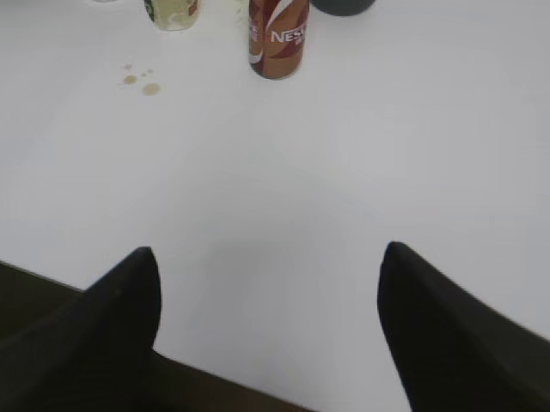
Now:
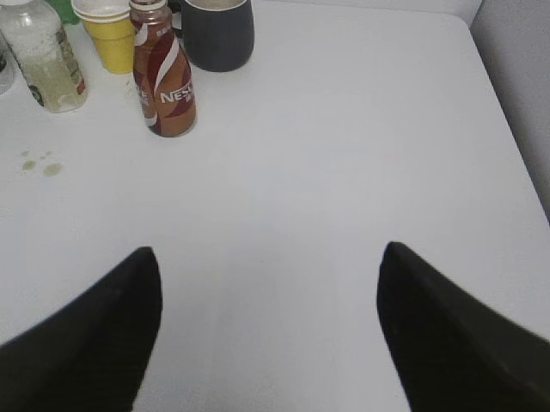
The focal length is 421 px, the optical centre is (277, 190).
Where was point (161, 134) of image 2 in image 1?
[262, 74]
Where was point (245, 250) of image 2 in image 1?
[322, 217]
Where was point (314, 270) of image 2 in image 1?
hidden
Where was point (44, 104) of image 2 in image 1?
[154, 19]
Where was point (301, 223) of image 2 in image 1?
[387, 203]
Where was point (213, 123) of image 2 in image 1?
[317, 72]
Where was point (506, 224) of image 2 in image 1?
out of view
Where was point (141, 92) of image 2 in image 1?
[252, 26]
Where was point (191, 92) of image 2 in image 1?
[303, 34]
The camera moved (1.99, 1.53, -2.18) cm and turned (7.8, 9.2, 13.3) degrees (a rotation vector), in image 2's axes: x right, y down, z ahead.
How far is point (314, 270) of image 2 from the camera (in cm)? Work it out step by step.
In image 1: hidden, so can't triangulate
Depth by eye ≈ 37.3 cm
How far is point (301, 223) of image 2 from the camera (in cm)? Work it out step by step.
In image 1: (387, 203)
Lens distortion: small
With the camera's turn undone = (387, 203) rotated by (-7.8, -9.2, -13.3) degrees = (325, 242)
Shift in x = 325 − 301 = 24 px
Pixels from centre = 325 − 277 = 48 px
Depth = (focal length × move right − pixels from centre × move ahead) / shift = (421 × 1.99 − 48 × (-2.18)) / 24 = (837.79 − (-104.64)) / 24 = 942.43 / 24 = 39.3 cm
